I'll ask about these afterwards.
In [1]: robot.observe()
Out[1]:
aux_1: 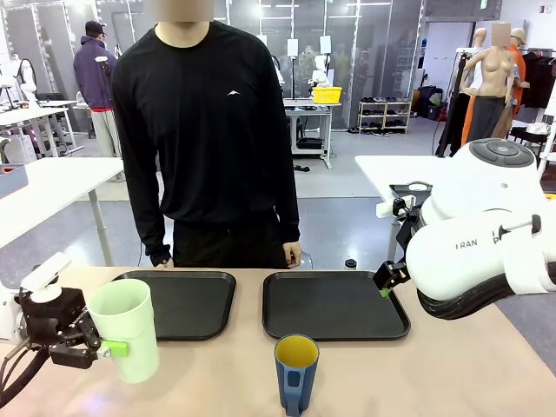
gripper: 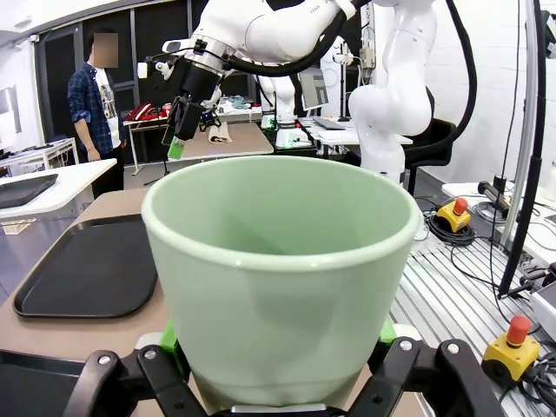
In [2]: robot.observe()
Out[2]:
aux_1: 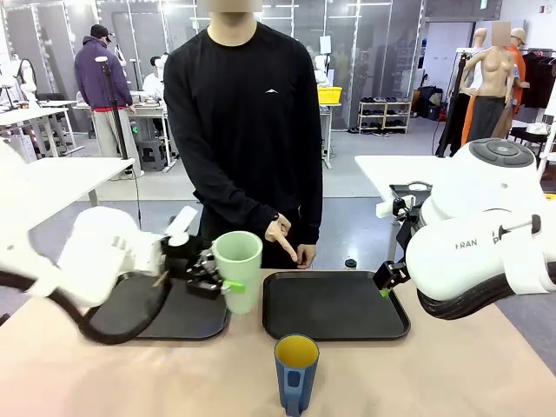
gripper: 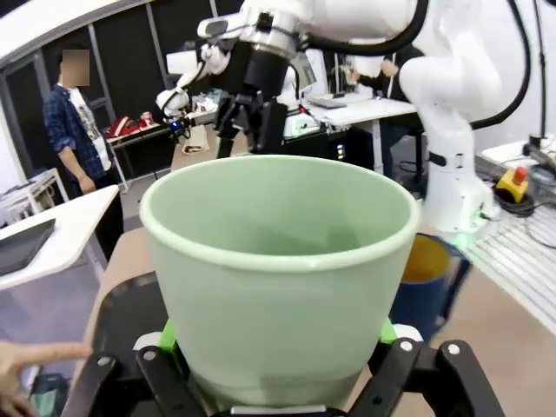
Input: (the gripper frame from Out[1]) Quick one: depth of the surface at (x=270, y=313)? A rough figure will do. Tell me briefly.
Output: That's 0.07 m.
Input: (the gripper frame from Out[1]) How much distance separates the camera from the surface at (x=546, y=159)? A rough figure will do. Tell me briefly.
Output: That's 1.46 m.
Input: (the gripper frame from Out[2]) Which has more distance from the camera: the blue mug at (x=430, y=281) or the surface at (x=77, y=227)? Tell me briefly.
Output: The surface at (x=77, y=227) is deeper.
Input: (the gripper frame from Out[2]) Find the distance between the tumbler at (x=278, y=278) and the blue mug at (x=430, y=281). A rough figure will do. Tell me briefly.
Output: Just about 0.22 m.
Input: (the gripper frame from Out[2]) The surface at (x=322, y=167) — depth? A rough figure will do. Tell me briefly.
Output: 0.13 m, roughly.
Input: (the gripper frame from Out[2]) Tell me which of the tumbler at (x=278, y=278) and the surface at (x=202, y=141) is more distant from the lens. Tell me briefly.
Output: The surface at (x=202, y=141) lies farther out.
